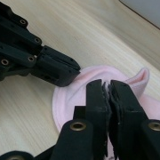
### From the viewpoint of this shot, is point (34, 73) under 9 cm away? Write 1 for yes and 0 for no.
0

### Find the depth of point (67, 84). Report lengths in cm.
18.9 cm

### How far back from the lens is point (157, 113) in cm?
16.2 cm

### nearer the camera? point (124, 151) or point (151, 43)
point (124, 151)

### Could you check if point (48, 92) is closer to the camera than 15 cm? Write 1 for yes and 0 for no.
0

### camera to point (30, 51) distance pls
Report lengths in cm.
17.7 cm

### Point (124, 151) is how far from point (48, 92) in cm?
13.5 cm

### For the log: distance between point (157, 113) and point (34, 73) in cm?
11.2 cm

